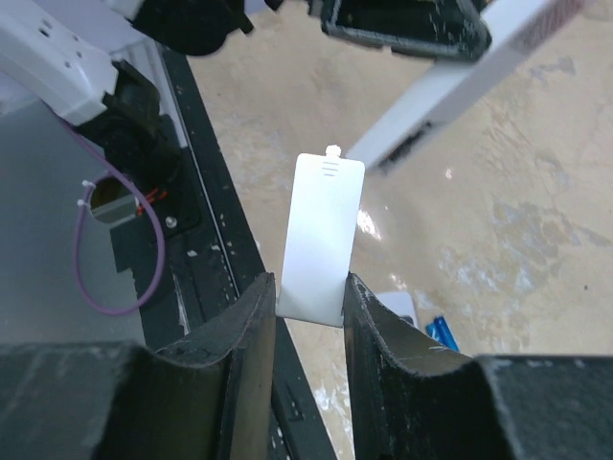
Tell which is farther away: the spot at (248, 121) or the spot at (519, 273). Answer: the spot at (248, 121)
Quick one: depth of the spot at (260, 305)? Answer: approximately 0.107m
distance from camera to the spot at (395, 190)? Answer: approximately 0.444m
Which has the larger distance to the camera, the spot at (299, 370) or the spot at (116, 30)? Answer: the spot at (116, 30)
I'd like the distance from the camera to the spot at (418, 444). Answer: approximately 0.051m
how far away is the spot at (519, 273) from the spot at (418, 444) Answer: approximately 0.382m
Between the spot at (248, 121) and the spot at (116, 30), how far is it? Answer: approximately 0.299m
